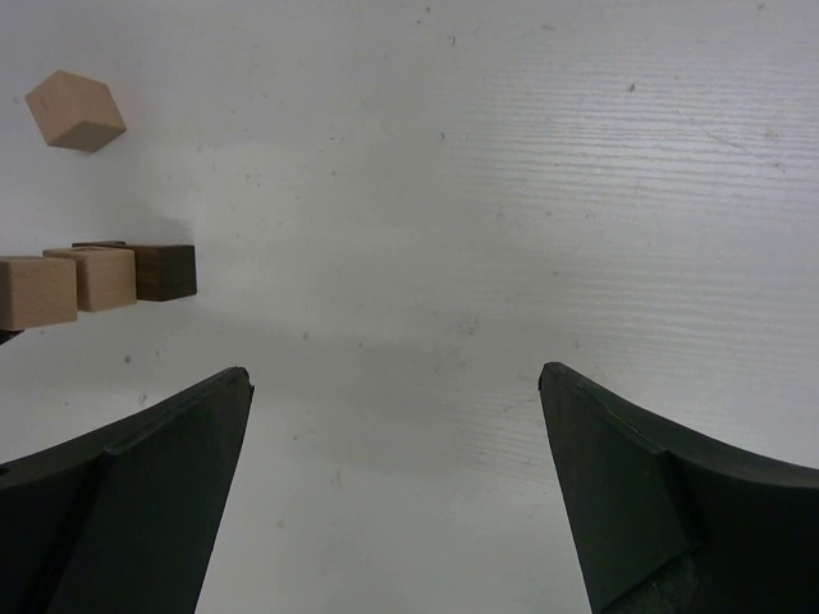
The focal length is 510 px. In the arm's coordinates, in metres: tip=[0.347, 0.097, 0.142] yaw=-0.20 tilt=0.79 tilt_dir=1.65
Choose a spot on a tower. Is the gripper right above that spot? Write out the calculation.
Tower: pixel (161, 273)
Going straight down, the gripper lands at: (462, 321)
Offset right in the picture ≈ -0.157 m
Offset up in the picture ≈ 0.026 m
Picture right, in the arm's axes = (cos(yaw), sin(yaw)) = (cos(-0.20), sin(-0.20)) = (0.980, -0.199)
Picture up, in the arm's axes = (-sin(yaw), cos(yaw)) = (0.199, 0.980)
Move = offset right · picture right + offset up · picture up = -0.157 · (0.980, -0.199) + 0.026 · (0.199, 0.980) = (-0.149, 0.057) m
Goal = tip + move = (0.347, 0.097) + (-0.149, 0.057) = (0.198, 0.154) m
Distance to move = √((-0.149)² + 0.057²) = 0.160 m
Lined up (within 0.02 m)? 0.160 ≥ 0.02, so no
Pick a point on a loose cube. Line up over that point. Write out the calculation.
Loose cube: pixel (74, 110)
Going straight down, the gripper lands at: (462, 321)
Offset right in the picture ≈ -0.200 m
Offset up in the picture ≈ 0.112 m
Picture right, in the arm's axes = (cos(yaw), sin(yaw)) = (cos(-0.20), sin(-0.20)) = (0.980, -0.199)
Picture up, in the arm's axes = (-sin(yaw), cos(yaw)) = (0.199, 0.980)
Move = offset right · picture right + offset up · picture up = -0.200 · (0.980, -0.199) + 0.112 · (0.199, 0.980) = (-0.174, 0.150) m
Goal = tip + move = (0.347, 0.097) + (-0.174, 0.150) = (0.173, 0.247) m
Distance to move = √((-0.174)² + 0.150²) = 0.230 m
Lined up before the move (within 0.02 m)? 0.230 ≥ 0.02, so no
